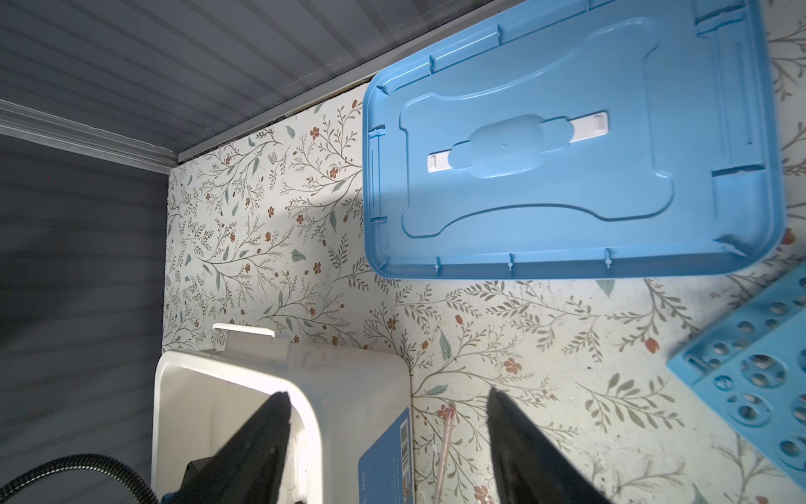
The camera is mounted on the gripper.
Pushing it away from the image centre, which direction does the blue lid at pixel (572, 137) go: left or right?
right
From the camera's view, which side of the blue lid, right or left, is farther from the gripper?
right
